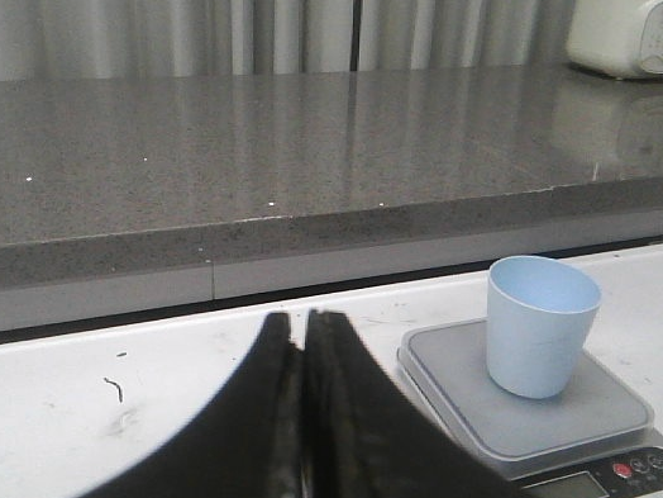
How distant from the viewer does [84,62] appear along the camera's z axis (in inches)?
42.04

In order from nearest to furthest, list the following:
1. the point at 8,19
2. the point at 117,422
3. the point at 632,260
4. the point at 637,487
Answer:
the point at 637,487 → the point at 117,422 → the point at 632,260 → the point at 8,19

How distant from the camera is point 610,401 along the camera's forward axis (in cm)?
47.0

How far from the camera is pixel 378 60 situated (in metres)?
1.243

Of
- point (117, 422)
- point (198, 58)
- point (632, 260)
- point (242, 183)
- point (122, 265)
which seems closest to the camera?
point (117, 422)

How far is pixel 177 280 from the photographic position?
0.589 m

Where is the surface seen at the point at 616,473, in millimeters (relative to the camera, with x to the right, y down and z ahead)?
(188, 147, 429)

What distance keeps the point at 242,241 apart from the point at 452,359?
0.720ft

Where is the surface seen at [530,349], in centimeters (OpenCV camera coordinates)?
(13.6, 6.8, 43.5)

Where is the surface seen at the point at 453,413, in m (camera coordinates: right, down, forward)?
(0.086, 0.116, 0.451)

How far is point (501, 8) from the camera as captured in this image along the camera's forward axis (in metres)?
1.299

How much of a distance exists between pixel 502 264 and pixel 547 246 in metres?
0.296

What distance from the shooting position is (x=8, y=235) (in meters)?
0.532

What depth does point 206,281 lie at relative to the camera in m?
0.601

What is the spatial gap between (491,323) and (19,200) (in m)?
0.450

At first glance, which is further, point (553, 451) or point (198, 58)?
point (198, 58)

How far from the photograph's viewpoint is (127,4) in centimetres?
105.7

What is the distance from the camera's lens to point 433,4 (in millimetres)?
1213

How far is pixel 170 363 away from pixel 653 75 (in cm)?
106.4

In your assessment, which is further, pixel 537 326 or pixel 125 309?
pixel 125 309

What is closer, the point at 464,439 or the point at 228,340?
the point at 464,439

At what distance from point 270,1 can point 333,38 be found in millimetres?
138

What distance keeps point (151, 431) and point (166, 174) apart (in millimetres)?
301
